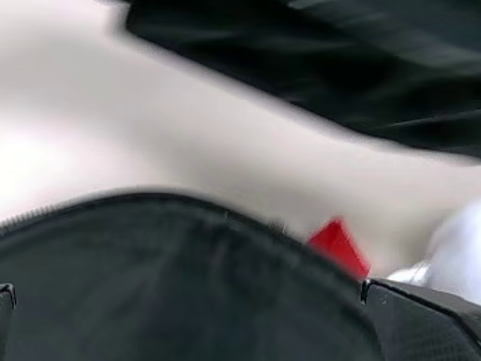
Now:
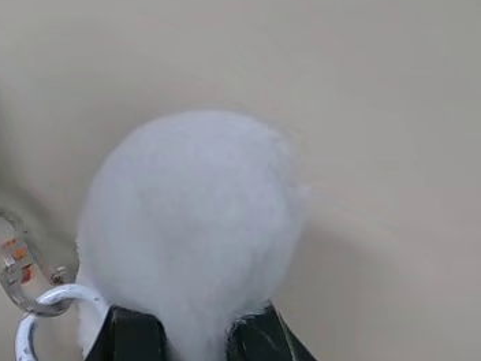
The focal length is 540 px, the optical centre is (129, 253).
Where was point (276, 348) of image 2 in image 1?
on the gripper
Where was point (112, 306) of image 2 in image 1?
on the gripper
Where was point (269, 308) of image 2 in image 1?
on the gripper
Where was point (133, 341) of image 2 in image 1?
on the gripper
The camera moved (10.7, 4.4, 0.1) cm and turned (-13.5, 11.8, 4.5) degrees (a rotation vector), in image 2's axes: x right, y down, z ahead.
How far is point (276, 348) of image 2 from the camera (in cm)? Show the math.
In image 1: it moves with the camera, so can't triangulate
Estimated depth ≈ 7.0 cm
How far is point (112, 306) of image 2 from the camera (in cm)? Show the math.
In image 1: it moves with the camera, so can't triangulate
Estimated depth ≈ 8.4 cm
